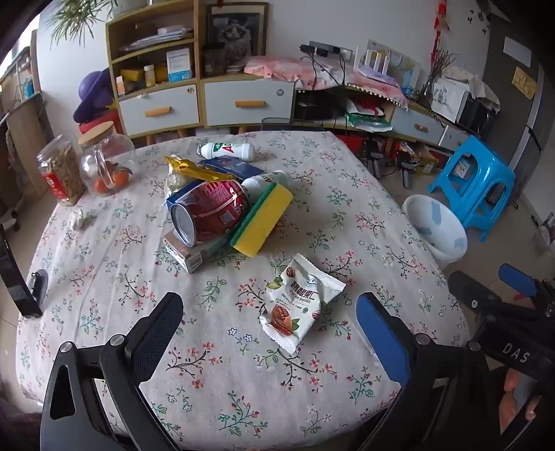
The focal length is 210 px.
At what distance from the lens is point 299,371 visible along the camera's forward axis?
18.2cm

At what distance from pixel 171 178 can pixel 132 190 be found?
12.1 cm

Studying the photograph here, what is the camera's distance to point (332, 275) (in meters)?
0.258

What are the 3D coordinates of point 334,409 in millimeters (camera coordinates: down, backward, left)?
(178, -153, -64)

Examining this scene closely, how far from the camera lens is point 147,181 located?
0.354 meters

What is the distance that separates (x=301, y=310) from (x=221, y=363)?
10.1 cm

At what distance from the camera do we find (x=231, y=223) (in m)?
0.235

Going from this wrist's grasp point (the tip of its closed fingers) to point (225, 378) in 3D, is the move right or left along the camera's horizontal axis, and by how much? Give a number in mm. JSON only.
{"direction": "left", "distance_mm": 45}

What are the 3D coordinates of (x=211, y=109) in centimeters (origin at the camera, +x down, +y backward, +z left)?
(-51.6, -74.7, 24.9)

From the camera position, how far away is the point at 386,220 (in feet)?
1.080

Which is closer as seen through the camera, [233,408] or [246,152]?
[233,408]

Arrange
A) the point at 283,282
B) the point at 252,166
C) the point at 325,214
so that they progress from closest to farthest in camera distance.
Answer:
the point at 283,282 → the point at 325,214 → the point at 252,166

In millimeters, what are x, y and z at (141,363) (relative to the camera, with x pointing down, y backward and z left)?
(51, -59, 51)

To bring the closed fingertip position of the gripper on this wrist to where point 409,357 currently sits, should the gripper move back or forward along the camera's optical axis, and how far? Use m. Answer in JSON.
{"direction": "back", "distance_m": 0.075}

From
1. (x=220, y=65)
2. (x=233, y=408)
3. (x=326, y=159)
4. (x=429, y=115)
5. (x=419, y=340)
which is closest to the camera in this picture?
(x=419, y=340)

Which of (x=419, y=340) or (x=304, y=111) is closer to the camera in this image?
(x=419, y=340)

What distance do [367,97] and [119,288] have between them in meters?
1.251

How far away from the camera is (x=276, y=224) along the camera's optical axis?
0.306m

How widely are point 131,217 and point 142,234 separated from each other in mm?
52

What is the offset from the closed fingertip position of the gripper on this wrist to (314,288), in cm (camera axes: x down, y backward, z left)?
(2.5, -8.9, -4.6)

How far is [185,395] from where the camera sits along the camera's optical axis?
6.02 inches

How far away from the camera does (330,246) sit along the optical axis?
28.7 centimetres

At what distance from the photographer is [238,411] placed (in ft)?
0.490

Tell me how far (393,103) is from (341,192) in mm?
892

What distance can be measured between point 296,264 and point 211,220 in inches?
4.24

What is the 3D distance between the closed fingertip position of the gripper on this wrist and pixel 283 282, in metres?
0.098

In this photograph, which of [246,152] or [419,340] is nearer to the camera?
[419,340]
